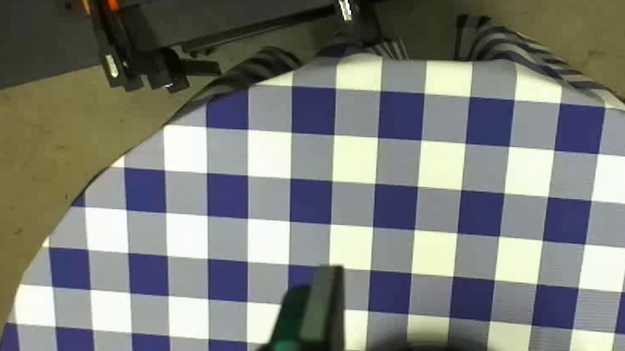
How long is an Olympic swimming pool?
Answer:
An Olympic swimming pool is 50 metres long.
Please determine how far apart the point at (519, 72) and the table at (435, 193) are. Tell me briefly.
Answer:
Around 13.3 centimeters.
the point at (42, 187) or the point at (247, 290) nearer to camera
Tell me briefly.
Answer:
I'd say the point at (247, 290).
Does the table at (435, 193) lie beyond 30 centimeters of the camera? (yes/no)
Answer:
Yes.
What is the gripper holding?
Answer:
I can't tell if it's holding anything, as the green and dark shapes at the bottom edge are too blurry.
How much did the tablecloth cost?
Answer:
Can't tell from the photo.
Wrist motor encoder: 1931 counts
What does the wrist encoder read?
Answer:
1931 counts
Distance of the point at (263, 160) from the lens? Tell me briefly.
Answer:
Approximately 59.8 centimeters.
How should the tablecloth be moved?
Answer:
Pinch an edge and pull slowly.
